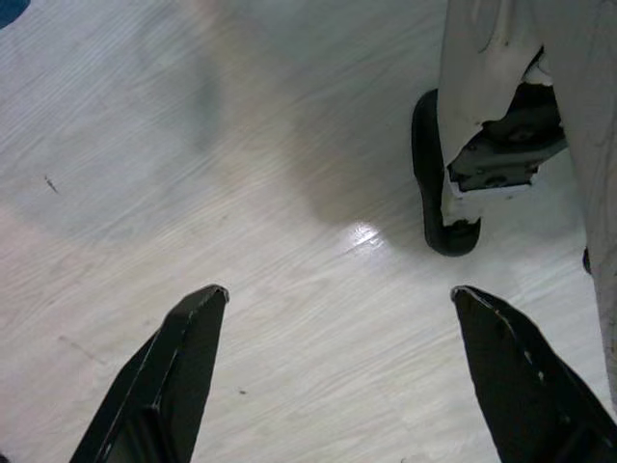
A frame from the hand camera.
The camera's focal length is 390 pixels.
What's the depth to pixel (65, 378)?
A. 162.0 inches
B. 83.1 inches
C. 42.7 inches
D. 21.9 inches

D.

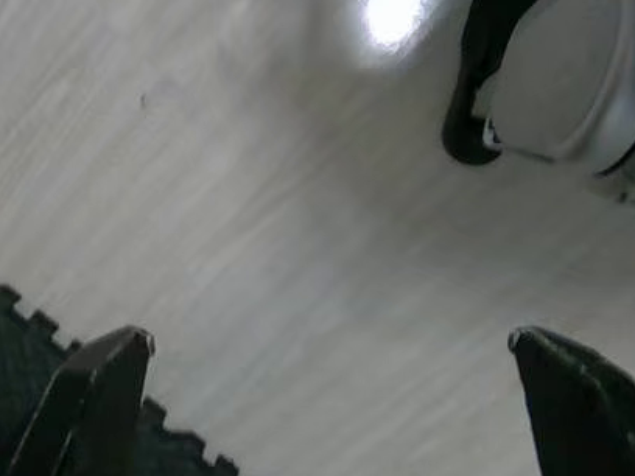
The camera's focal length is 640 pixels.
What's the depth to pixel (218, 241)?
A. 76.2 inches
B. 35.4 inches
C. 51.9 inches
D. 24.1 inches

D.

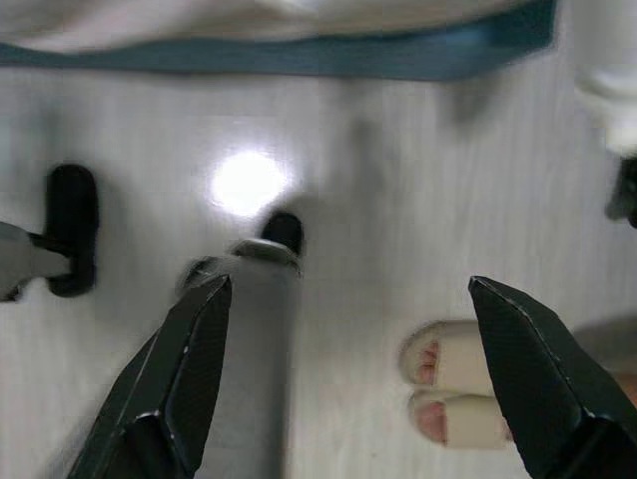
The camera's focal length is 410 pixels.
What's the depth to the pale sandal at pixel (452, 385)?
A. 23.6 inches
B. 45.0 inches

A.

